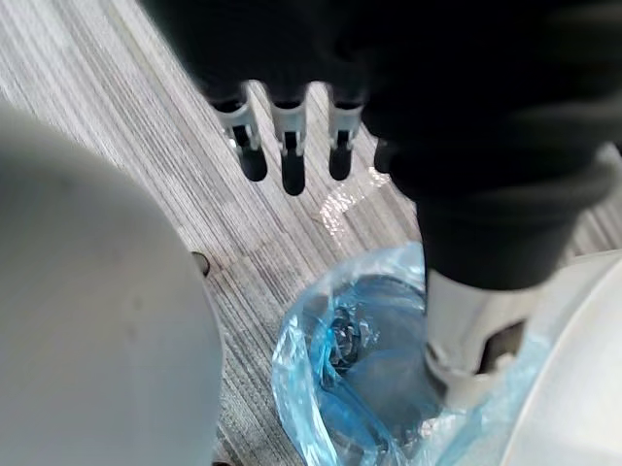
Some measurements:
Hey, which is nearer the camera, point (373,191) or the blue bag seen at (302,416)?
The blue bag seen at (302,416).
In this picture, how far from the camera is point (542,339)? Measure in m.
About 0.43 meters.
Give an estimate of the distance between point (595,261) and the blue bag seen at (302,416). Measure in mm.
The distance is about 589 millimeters.
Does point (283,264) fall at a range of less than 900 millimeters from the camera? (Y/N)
Y
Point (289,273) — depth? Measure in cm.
The depth is 60 centimeters.
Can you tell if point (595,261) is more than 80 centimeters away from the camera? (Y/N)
N
